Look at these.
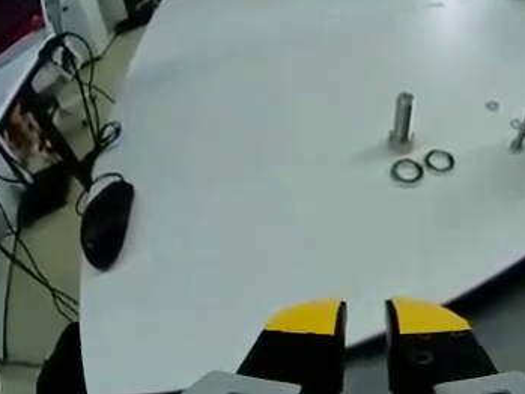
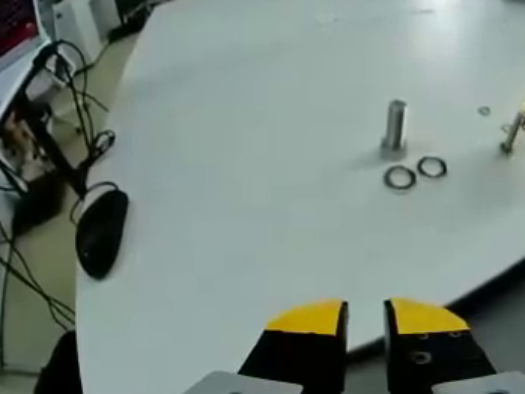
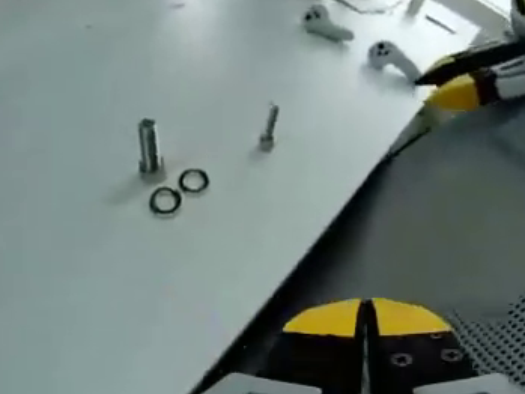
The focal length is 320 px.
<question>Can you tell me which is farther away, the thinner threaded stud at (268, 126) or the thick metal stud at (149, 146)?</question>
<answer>thinner threaded stud</answer>
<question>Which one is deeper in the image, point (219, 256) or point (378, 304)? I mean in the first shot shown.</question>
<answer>point (219, 256)</answer>
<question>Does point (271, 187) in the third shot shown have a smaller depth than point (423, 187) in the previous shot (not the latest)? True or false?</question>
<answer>false</answer>
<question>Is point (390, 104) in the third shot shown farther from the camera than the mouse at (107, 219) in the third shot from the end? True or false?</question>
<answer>true</answer>
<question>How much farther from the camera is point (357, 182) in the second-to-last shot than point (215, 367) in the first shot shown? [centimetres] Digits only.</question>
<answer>8.1</answer>
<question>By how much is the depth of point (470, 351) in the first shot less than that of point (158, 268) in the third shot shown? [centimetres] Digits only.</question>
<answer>21.8</answer>
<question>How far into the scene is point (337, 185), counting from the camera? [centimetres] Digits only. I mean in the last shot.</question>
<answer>38.1</answer>
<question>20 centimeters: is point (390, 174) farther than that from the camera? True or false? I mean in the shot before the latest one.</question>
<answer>true</answer>
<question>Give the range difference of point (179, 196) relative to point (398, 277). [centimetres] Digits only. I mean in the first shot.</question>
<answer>11.9</answer>
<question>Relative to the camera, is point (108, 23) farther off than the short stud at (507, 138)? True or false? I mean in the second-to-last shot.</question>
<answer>true</answer>
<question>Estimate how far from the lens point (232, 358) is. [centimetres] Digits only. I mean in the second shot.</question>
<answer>24.9</answer>
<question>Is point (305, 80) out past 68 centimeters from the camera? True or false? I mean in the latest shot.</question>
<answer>false</answer>
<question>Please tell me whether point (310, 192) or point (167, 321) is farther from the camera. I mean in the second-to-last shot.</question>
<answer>point (310, 192)</answer>
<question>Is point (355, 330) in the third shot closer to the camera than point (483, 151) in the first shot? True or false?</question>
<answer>true</answer>
